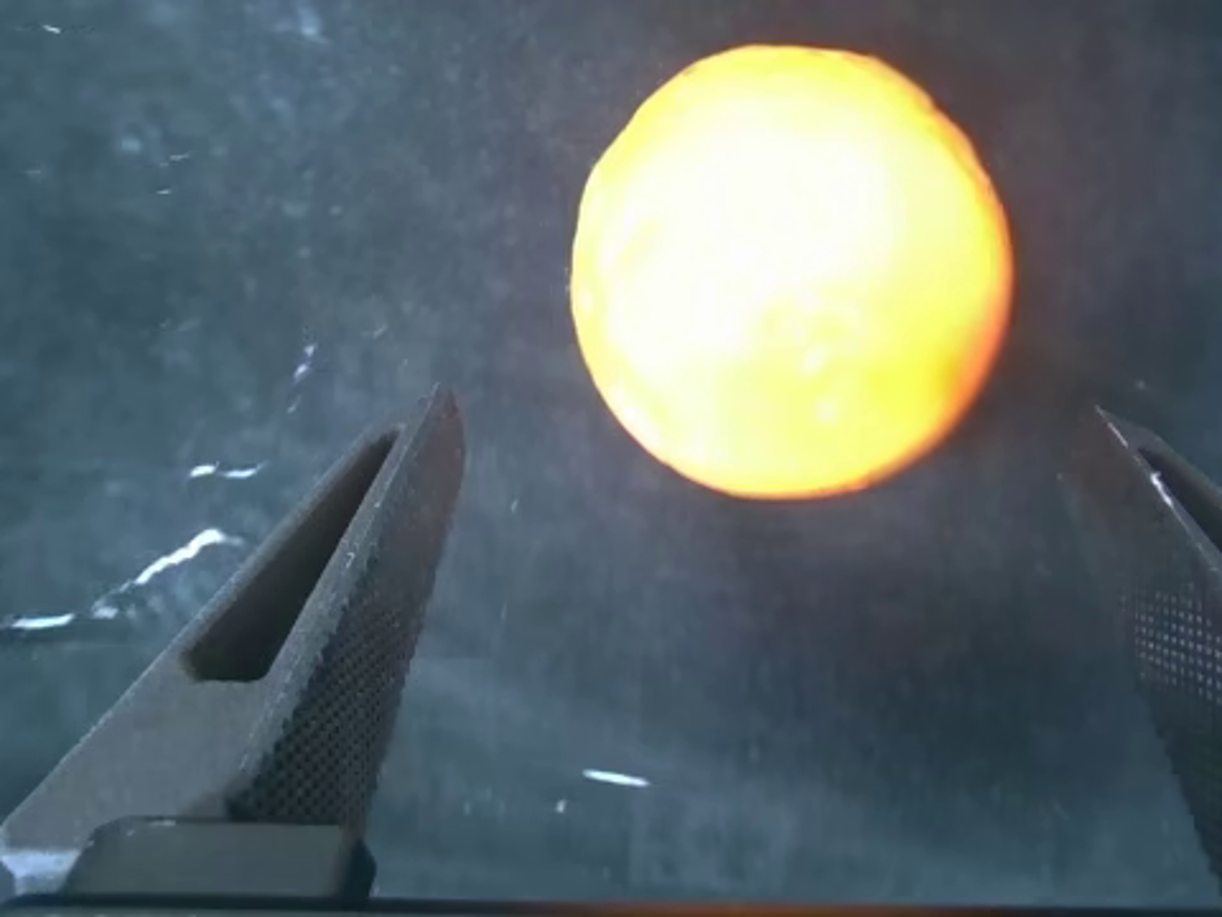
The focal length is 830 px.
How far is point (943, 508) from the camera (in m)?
0.199
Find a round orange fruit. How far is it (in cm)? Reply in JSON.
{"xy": [793, 266], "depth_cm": 11.1}
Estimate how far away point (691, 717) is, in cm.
23.5
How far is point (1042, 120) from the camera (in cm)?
15.9
